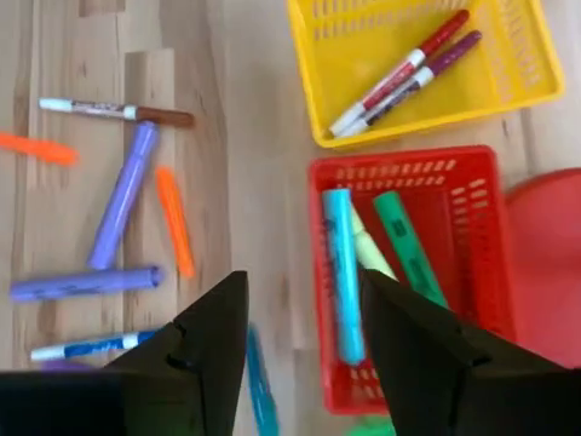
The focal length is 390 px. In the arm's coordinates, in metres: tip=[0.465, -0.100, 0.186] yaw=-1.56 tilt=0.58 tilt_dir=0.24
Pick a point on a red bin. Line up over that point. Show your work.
Red bin: at (482, 194)
Spot straight below the gripper: (321, 291)
Error right in the picture ≈ 0.102 m
Error up in the picture ≈ 0.060 m
Picture right, in the arm's axes = (cos(yaw), sin(yaw)) = (cos(-1.56), sin(-1.56)) = (0.011, -1.000)
Picture up, in the arm's axes = (-sin(yaw), cos(yaw)) = (1.000, 0.011)
Move = error right * picture right + error up * picture up = 0.102 * (0.011, -1.000) + 0.060 * (1.000, 0.011) = (0.061, -0.101) m
Target = tip + move = (0.465, -0.100) + (0.061, -0.101) = (0.526, -0.201) m
Distance to move = sqrt(0.061^2 + (-0.101)^2) = 0.118 m
Lined up before the move (within 0.02 m)? 0.118 >= 0.02, so no
